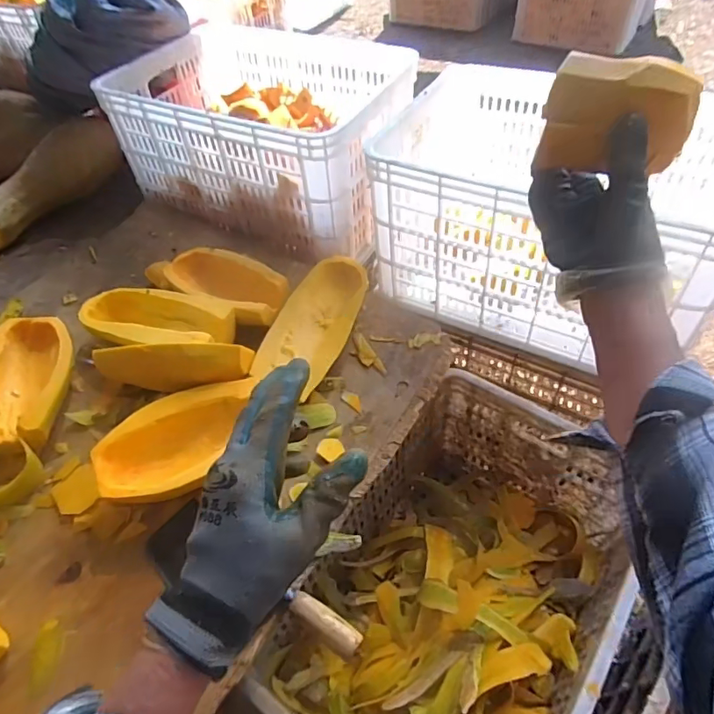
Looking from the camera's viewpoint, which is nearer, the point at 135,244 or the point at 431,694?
the point at 431,694

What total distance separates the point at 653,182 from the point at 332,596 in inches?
34.77

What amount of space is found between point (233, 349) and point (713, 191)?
74.3cm

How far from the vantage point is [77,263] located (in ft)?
2.964

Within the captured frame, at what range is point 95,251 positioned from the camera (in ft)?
3.055

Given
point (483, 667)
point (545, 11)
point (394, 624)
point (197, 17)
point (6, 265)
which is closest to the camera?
point (483, 667)

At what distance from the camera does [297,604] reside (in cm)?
52.4

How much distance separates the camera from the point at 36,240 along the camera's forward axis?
961 millimetres

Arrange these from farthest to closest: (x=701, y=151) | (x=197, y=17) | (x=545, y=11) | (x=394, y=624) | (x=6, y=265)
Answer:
(x=545, y=11) → (x=197, y=17) → (x=6, y=265) → (x=701, y=151) → (x=394, y=624)

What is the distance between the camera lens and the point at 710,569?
0.263 m

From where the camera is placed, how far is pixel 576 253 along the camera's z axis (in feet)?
1.367

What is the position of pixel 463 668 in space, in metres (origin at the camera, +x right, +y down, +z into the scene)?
(0.128, 0.375, 0.603)

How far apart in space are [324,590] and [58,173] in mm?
923

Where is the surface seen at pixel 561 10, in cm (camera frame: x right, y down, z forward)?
(90.8, -153.3, 221.8)

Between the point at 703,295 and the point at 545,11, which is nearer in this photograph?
the point at 703,295

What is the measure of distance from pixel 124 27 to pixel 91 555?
0.937 metres

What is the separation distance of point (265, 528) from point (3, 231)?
949 mm

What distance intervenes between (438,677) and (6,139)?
1.372m

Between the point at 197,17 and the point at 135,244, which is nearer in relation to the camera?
the point at 135,244

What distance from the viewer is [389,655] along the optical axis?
64.3cm

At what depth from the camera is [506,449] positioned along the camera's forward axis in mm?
834

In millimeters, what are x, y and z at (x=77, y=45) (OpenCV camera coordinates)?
(-552, -617, 990)

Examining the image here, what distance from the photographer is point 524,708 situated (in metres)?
0.609
